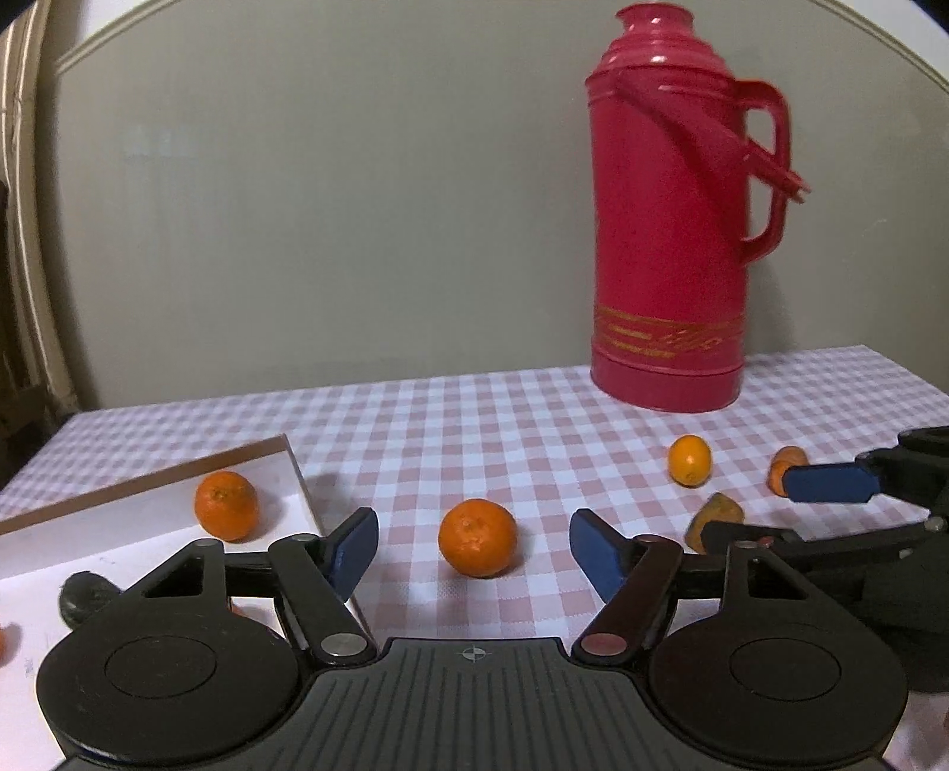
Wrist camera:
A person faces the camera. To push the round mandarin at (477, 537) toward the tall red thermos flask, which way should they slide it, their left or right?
left
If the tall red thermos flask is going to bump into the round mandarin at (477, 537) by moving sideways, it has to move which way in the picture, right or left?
left
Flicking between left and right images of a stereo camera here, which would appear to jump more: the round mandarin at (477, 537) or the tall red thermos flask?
the round mandarin
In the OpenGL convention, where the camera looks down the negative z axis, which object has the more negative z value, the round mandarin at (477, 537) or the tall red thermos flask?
the tall red thermos flask
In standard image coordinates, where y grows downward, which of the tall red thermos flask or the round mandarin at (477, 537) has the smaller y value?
the tall red thermos flask
